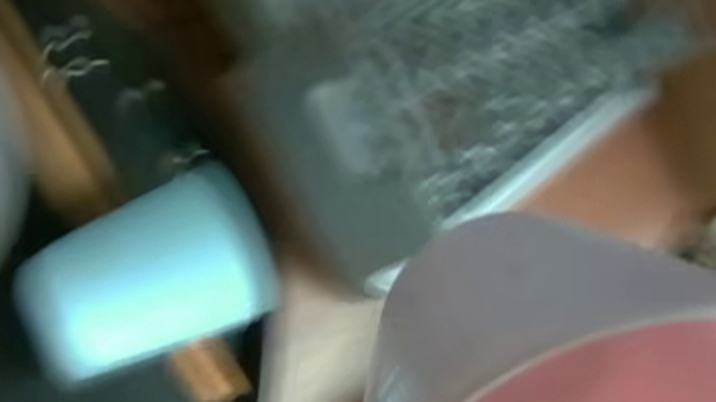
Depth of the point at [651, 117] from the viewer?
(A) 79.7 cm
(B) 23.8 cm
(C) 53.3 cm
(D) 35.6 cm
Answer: (A)
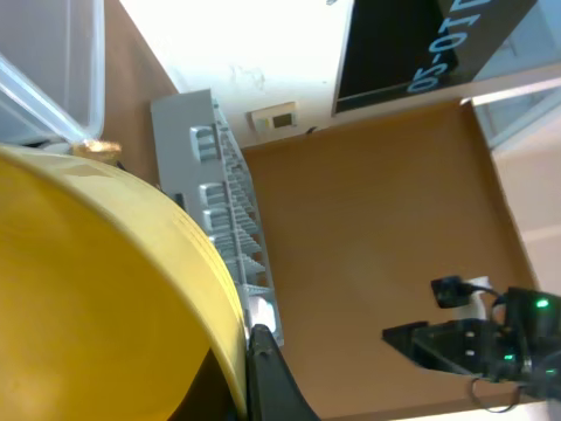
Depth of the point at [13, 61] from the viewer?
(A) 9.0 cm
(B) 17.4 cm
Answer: (B)
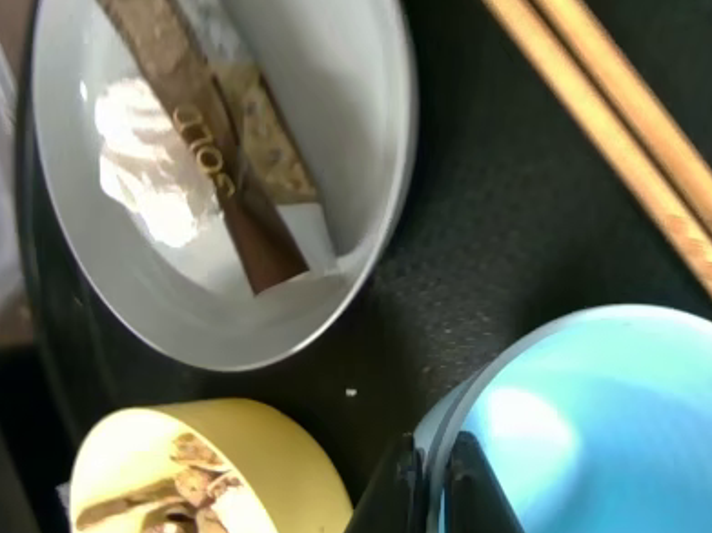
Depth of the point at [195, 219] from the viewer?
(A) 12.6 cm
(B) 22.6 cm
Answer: (B)
